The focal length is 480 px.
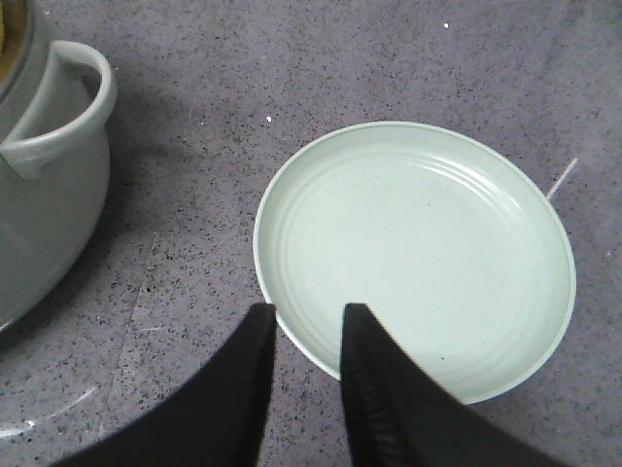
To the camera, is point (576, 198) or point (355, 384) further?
point (576, 198)

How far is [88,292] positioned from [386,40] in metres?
0.332

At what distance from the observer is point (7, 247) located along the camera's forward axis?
0.232 meters

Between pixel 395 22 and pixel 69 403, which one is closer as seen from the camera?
pixel 69 403

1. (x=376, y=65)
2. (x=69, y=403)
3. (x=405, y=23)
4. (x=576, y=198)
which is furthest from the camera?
(x=405, y=23)

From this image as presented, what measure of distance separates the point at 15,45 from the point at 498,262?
29.5 cm

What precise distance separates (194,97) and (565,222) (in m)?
0.301

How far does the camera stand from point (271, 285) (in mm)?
285

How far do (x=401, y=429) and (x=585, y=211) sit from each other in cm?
34.6

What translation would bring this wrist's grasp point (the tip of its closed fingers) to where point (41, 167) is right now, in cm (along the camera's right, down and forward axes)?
(-13.4, -5.6, 11.4)

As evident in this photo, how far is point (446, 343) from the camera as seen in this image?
289 mm

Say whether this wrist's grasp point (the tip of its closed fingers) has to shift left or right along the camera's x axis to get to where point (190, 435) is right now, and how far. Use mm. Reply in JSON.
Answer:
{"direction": "left", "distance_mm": 17}

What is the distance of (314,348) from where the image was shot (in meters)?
0.267

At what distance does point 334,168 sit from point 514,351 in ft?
0.540

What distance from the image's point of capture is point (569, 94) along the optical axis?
0.424 meters

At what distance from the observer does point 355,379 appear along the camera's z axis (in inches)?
4.03

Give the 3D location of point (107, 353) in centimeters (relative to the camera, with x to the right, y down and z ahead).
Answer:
(-12.2, 7.8, 28.3)

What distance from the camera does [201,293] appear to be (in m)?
0.306

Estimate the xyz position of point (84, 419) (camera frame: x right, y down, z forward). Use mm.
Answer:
(-127, 109, 264)

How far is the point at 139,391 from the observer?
273mm

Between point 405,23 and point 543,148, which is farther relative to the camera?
point 405,23

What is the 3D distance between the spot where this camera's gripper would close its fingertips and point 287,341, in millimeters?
177

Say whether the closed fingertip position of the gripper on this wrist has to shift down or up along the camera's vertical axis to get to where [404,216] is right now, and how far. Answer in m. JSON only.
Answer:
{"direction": "up", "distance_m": 0.033}

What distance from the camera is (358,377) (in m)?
0.100

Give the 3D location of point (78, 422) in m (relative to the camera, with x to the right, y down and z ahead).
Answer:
(-0.130, 0.110, 0.263)

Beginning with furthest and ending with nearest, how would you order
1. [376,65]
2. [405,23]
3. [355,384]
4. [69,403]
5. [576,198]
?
[405,23] > [376,65] > [576,198] > [69,403] > [355,384]

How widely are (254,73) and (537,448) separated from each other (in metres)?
0.342
